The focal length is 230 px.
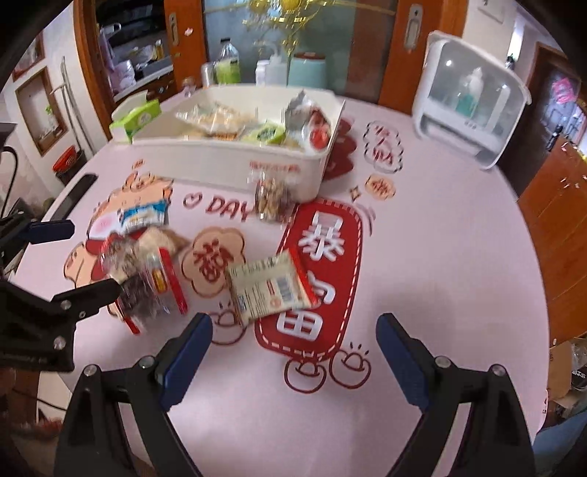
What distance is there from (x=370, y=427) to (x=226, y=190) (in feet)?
1.116

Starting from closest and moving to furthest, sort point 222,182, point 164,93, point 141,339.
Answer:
point 141,339 → point 222,182 → point 164,93

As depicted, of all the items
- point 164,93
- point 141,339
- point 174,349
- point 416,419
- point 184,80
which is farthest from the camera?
point 164,93

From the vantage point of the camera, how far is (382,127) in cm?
44.4

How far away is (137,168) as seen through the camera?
346mm

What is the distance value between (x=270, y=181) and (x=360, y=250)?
0.133 metres

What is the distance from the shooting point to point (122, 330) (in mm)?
192

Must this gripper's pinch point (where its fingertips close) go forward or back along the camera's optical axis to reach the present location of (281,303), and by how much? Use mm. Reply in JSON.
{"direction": "forward", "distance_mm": 81}

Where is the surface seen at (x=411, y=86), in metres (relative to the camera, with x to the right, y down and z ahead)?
(0.339, -0.480, 0.445)

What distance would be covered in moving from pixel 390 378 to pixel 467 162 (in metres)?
0.543

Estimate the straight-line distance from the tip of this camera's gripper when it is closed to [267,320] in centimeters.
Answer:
9.3

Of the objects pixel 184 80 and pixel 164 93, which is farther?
pixel 164 93

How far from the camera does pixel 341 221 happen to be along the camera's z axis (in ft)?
0.921

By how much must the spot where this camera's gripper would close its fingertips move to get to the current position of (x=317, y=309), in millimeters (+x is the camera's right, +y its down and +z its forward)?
(22, 20, 91)

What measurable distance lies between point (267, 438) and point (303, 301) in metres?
0.140

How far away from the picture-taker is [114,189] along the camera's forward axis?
316 millimetres

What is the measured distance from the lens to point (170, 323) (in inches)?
8.02

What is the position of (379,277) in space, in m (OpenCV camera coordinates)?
(0.096, 0.028, 0.241)

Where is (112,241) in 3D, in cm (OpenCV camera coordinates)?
(-22.4, -1.3, 20.9)

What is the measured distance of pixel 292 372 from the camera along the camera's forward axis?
7.33 inches

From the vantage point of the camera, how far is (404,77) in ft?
1.426

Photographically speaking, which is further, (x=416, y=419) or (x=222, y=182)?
(x=222, y=182)

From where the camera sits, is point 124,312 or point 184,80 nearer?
point 124,312

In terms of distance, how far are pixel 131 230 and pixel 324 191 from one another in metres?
0.281

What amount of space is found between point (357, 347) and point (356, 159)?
1.001 ft

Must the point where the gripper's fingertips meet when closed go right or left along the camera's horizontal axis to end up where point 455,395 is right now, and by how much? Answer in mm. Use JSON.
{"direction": "right", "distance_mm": 53}

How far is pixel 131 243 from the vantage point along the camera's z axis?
0.222 m
